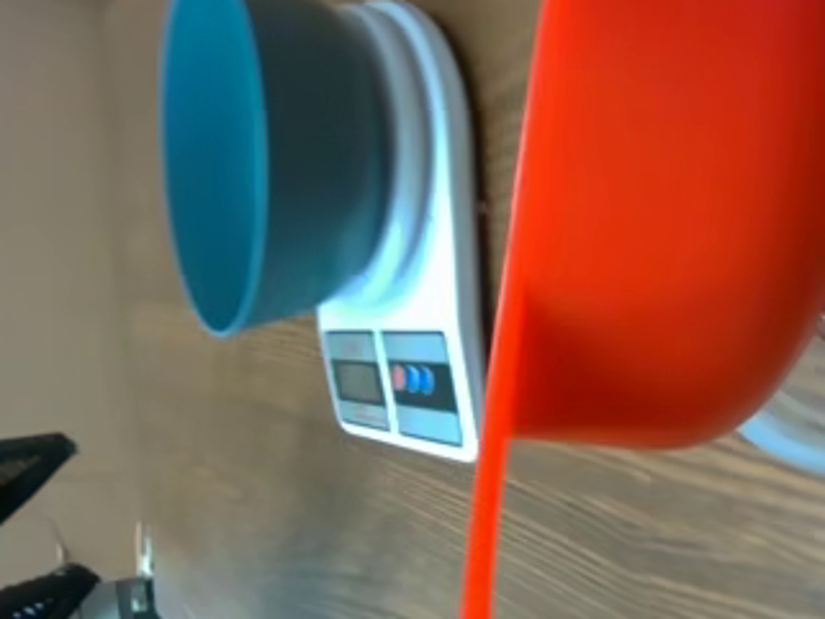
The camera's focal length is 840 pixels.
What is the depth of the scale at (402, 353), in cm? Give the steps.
Physical span: about 21.2 cm
Opposite edges: (400, 3), (400, 445)
Apparent span = 445 - 3 = 442 px
Distance = focal length * physical span / apparent span = 840 * 21.2 / 442 = 40.3 cm
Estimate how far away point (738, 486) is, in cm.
27.0
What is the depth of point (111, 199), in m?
1.060
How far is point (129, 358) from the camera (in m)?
1.123
